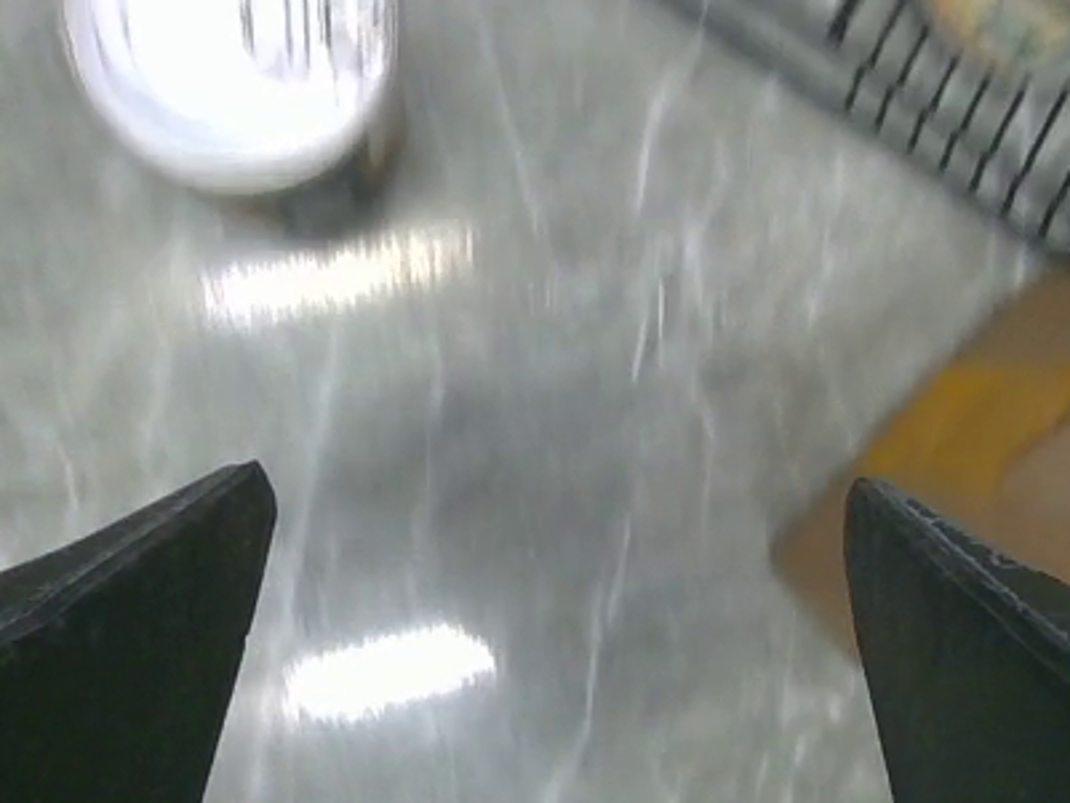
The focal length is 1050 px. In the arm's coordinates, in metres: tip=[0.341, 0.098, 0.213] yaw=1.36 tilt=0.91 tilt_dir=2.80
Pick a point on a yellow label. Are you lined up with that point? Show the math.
Yellow label: pixel (961, 433)
Spot straight below the gripper: (481, 437)
Gap right in the picture: about 0.143 m
Gap up in the picture: about 0.004 m
Picture right, in the arm's axes = (cos(yaw), sin(yaw)) = (cos(1.36), sin(1.36)) = (0.209, 0.978)
Picture up, in the arm's axes = (-sin(yaw), cos(yaw)) = (-0.978, 0.209)
Move = gap right * picture right + gap up * picture up = 0.143 * (0.209, 0.978) + 0.004 * (-0.978, 0.209) = (0.026, 0.141) m
New position = tip + move = (0.341, 0.098) + (0.026, 0.141) = (0.367, 0.239) m
Length of the move = sqrt(0.026^2 + 0.141^2) = 0.143 m
Lined up (within 0.02 m)? 0.143 >= 0.02, so no
